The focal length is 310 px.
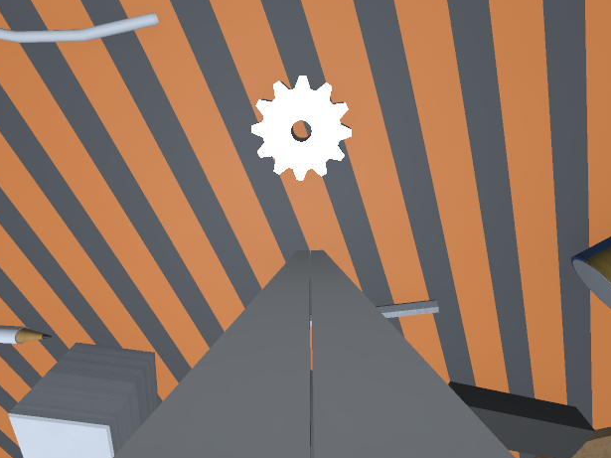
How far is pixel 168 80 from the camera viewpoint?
0.10 metres

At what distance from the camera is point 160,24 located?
96 millimetres

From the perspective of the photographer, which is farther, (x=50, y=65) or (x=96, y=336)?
(x=96, y=336)

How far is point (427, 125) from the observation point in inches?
4.14

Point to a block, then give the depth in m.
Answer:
(85, 405), 0.122 m

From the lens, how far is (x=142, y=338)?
147 mm

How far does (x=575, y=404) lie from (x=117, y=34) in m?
0.25

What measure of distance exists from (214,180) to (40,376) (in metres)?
0.14

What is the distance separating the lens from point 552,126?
104mm

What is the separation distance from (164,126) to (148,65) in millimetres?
19

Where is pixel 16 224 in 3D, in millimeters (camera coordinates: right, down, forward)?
(-116, -2, 125)

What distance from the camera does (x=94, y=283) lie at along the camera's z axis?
0.14m

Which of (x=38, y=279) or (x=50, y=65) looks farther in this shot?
(x=38, y=279)

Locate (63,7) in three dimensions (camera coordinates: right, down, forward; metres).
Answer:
(-0.074, -0.068, 0.095)

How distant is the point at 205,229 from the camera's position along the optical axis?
124 mm

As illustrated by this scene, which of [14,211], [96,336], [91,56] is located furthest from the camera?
[96,336]

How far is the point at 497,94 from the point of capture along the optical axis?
0.330 ft

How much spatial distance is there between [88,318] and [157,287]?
0.129 feet

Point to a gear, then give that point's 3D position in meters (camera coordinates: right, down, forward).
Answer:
[307, 110], at (0.001, -0.036, 0.095)
